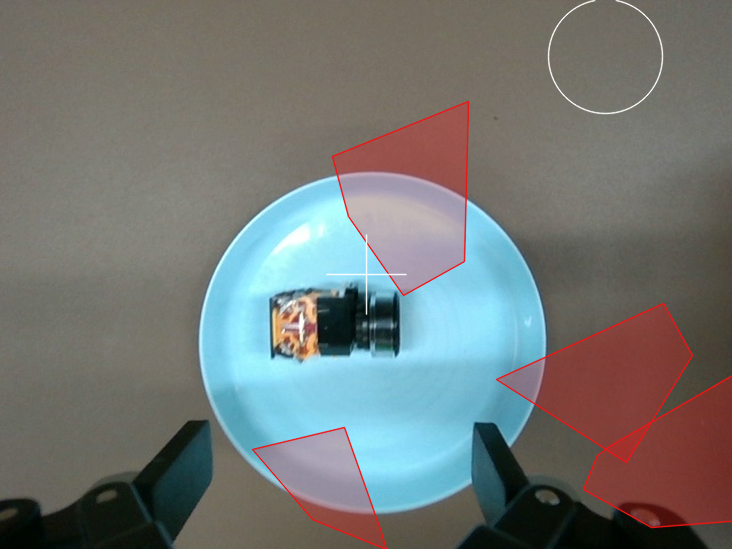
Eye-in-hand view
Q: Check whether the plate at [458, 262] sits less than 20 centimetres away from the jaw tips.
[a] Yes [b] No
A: a
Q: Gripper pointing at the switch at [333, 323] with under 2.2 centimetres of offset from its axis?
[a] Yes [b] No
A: b
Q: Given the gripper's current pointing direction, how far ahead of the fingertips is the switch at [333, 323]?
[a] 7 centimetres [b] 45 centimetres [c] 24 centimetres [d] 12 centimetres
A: a
